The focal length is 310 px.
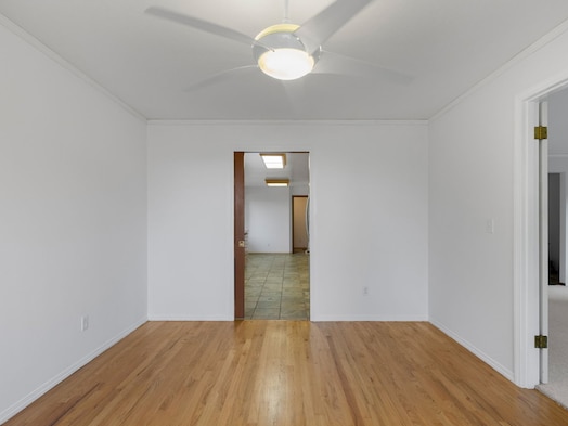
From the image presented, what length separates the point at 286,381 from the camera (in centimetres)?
244

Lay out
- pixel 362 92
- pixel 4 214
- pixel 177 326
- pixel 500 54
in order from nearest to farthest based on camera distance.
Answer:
pixel 4 214
pixel 500 54
pixel 362 92
pixel 177 326

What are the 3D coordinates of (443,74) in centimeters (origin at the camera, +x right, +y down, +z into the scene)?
(133, -116, 259)

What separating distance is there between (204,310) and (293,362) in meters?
1.52

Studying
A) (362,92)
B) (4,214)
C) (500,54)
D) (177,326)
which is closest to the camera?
(4,214)

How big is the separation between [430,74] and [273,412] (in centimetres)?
281

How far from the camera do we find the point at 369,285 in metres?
3.87

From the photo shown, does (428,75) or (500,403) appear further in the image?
(428,75)

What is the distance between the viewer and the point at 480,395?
223 cm

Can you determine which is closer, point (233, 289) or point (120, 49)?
point (120, 49)

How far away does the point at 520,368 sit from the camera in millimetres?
2328

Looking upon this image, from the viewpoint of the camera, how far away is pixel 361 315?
12.7 feet

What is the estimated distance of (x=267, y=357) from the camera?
2.86 meters

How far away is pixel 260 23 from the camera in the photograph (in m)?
1.89

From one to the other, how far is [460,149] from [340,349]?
2.30 meters

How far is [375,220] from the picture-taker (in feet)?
12.7

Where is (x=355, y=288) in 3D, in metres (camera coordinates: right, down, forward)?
(0.87, 0.93, 3.87)

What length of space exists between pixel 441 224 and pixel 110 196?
351 centimetres

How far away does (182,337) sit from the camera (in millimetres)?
3309

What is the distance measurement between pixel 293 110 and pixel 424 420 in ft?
9.67

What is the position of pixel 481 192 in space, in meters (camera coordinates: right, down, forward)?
(1.76, -0.18, 2.78)

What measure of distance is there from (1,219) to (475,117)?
12.1 feet
